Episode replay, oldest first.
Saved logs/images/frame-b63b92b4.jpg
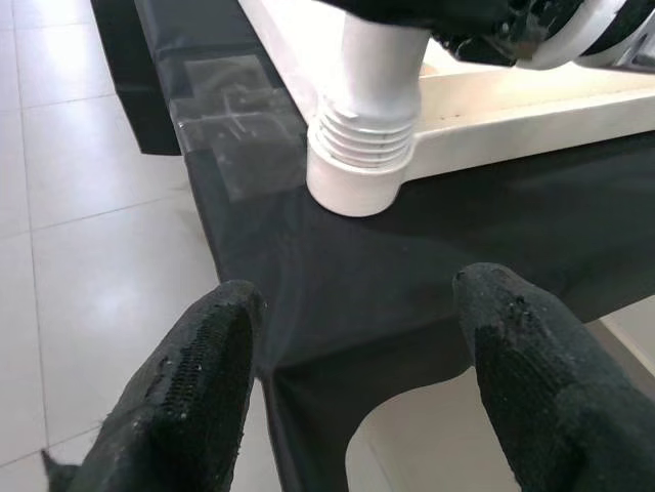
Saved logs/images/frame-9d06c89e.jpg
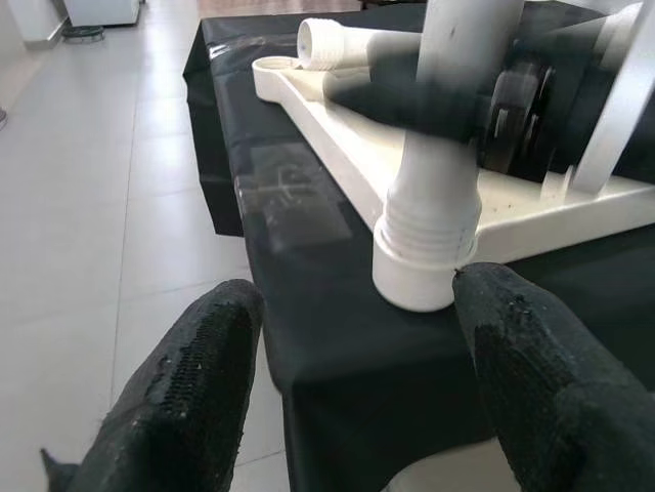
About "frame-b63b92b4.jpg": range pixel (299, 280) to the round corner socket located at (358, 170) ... 7.0 centimetres.
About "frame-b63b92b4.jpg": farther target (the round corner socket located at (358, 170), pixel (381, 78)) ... The round corner socket located at (358, 170).
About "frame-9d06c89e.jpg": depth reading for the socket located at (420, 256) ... 21.0 centimetres.
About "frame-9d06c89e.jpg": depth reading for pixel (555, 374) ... 6.1 centimetres.
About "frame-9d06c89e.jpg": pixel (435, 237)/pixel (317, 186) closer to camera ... Pixel (435, 237).
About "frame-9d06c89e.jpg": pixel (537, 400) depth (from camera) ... 6.2 centimetres.
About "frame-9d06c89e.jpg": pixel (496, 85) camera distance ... 13.2 centimetres.
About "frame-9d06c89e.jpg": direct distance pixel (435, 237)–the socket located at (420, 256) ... 1.5 centimetres.
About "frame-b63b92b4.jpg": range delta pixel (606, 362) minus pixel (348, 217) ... -20.0 centimetres.
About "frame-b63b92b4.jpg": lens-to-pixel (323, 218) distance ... 26.0 centimetres.
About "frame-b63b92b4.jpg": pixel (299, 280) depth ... 23.5 centimetres.
